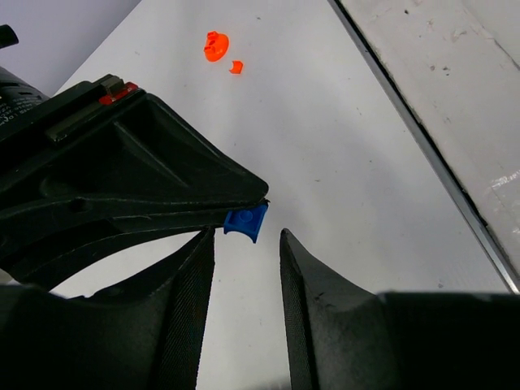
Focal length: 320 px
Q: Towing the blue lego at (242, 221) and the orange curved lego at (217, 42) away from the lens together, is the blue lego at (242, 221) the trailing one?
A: Yes.
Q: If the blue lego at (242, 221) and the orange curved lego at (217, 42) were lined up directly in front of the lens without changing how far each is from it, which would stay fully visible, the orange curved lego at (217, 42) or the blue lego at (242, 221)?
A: The blue lego.
